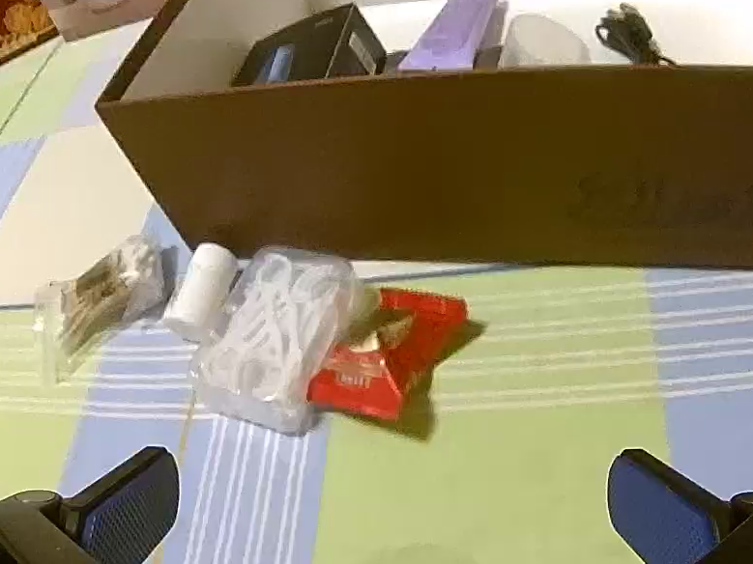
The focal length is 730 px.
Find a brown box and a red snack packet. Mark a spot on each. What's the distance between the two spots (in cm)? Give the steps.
Brown box: pixel (725, 157), depth ≈ 26.4 cm
Red snack packet: pixel (365, 376), depth ≈ 30.6 cm
Gap across the image ≈ 16.9 cm
Depth gap = 30.6 − 26.4 = 4.2 cm
Straight-line distance = √(gap across the image² + depth gap²) = √(16.9² + 4.2²) = 17.4 cm
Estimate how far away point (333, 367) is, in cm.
31.7
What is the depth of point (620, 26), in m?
0.412
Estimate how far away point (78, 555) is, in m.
0.074
